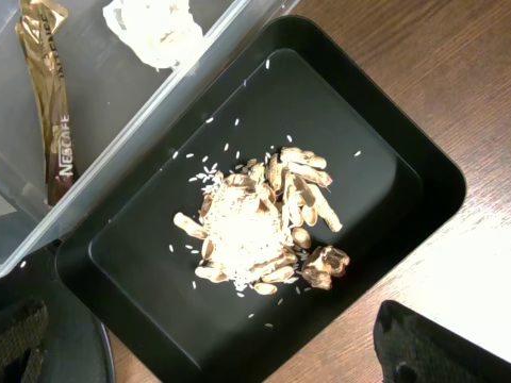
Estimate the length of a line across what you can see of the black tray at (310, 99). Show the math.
True size ≈ 27.8 cm
Edge pixels: (131, 349), (385, 95)
Apparent size = √((385 - 131)² + (349 - 95)²) = 359 px
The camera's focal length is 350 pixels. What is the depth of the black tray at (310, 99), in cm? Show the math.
Depth = focal length · true size / apparent size = 350 · 27.8 / 359 = 27.1 cm
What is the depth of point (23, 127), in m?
0.305
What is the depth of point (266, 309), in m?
0.299
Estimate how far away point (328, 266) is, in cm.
26.7
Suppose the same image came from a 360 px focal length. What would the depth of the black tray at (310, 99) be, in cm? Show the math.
Depth = focal length · true size / apparent size = 360 · 27.8 / 359 = 27.9 cm
